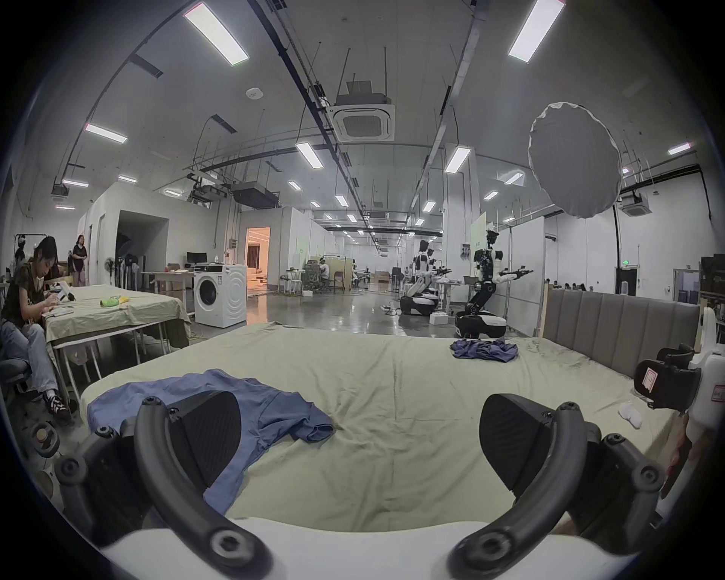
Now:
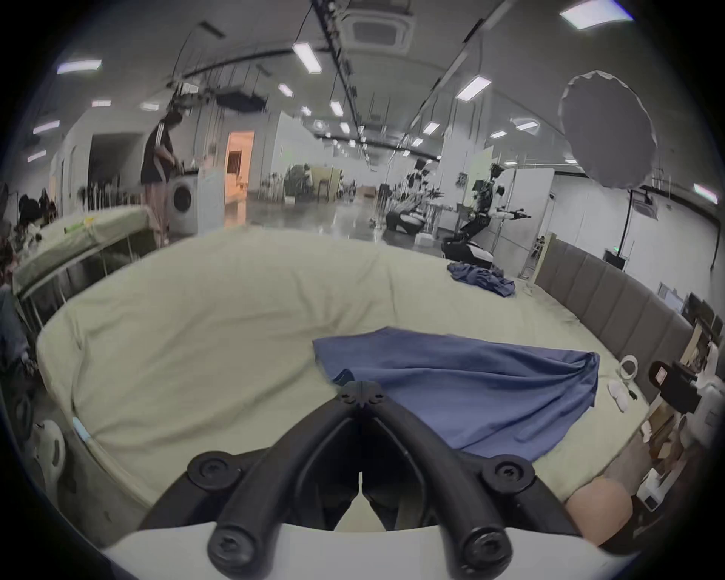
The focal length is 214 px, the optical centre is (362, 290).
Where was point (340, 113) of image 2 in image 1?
[346, 204]
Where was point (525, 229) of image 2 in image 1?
[530, 284]
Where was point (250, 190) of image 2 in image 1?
[270, 283]
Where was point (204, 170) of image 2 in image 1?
[227, 267]
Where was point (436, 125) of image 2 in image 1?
[433, 202]
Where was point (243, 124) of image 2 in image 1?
[259, 219]
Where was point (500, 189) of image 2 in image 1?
[498, 254]
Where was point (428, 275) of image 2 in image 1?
[431, 357]
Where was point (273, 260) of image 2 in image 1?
[294, 358]
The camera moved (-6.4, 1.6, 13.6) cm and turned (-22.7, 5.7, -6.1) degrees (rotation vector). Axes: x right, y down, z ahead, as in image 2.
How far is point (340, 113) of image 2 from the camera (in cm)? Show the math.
In image 1: (346, 204)
Lens distortion: too large to triangulate
Depth ≈ 588.9 cm
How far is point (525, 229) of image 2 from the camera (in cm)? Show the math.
In image 1: (530, 284)
Lens distortion: too large to triangulate
Depth ≈ 246.6 cm
